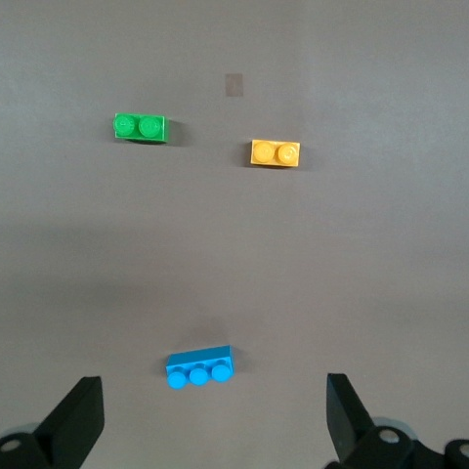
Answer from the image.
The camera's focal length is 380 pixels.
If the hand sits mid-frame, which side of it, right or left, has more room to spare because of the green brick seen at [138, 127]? Right
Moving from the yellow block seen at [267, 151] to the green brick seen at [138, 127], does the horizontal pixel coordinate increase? No
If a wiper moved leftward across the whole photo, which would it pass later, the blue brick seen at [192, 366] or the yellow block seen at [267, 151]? The blue brick
